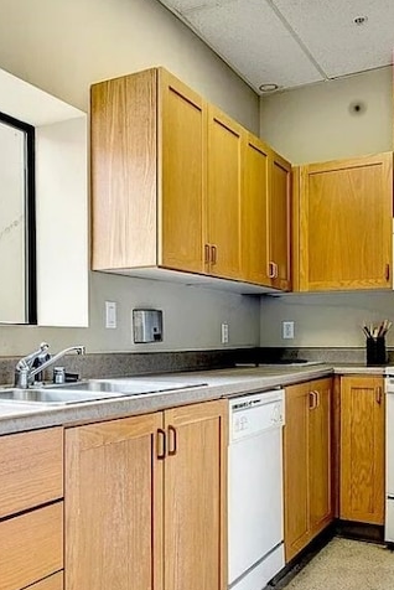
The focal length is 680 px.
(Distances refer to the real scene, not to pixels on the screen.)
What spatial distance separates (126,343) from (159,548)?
116cm

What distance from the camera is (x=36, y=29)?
2368mm

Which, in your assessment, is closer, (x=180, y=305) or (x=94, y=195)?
(x=94, y=195)

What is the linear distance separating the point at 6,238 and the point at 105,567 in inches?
66.1

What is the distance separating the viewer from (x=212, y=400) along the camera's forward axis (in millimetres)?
2217

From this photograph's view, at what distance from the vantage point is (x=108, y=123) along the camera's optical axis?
2611 mm

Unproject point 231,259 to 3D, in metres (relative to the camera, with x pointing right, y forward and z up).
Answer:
(0.15, 3.19, 0.16)

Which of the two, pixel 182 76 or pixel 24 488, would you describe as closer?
pixel 24 488

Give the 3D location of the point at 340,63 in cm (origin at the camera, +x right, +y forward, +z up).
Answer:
(81, 404, 133)

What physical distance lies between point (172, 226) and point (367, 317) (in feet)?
6.39

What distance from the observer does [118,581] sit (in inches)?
66.0

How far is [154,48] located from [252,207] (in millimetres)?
898

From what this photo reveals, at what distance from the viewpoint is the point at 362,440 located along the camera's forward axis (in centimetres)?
359

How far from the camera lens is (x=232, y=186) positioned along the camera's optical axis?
321 cm

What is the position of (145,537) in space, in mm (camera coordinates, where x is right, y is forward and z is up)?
(-141, 1804, -654)

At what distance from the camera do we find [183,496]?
2012 mm

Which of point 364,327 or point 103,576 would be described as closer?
point 103,576

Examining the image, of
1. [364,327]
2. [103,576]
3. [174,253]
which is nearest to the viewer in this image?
[103,576]

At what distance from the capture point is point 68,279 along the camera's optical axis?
2608 mm

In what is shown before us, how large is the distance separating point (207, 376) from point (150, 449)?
3.34 feet

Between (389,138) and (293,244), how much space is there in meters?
0.85

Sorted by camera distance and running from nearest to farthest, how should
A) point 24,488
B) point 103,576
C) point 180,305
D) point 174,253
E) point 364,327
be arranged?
point 24,488 < point 103,576 < point 174,253 < point 180,305 < point 364,327

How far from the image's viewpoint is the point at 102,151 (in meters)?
2.62
